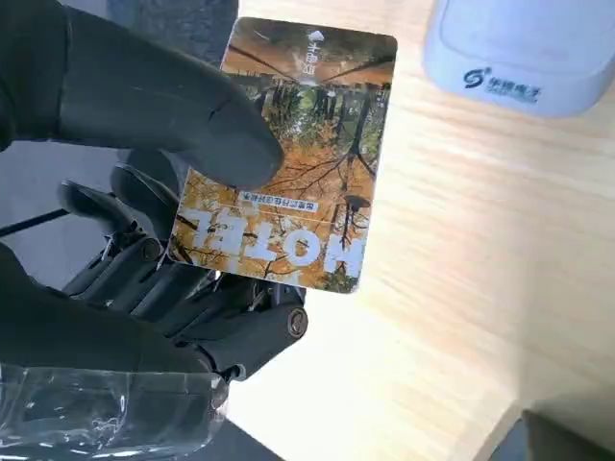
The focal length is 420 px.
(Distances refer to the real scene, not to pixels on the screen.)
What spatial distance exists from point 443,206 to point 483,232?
0.029 metres

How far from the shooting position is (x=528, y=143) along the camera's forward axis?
0.238 m

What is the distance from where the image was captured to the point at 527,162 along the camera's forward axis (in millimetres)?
242

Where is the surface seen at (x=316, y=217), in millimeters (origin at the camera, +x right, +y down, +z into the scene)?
(2, -4, 118)

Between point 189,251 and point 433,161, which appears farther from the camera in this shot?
point 433,161

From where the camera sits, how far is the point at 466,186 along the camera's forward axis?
263 millimetres

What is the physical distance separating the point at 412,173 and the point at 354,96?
160 mm

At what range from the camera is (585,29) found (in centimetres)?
19.7

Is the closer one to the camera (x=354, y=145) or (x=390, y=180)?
(x=354, y=145)

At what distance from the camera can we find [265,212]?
0.120 metres

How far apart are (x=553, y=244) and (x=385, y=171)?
105 mm

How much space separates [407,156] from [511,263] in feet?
0.302

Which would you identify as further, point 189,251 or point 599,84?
point 599,84

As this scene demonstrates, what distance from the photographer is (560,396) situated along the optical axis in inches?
11.30

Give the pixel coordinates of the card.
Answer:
(289, 159)

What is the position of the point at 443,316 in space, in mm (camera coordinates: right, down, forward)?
(96, 61, 305)

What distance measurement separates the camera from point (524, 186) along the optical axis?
0.247 m

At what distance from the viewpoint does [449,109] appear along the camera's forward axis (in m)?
0.249
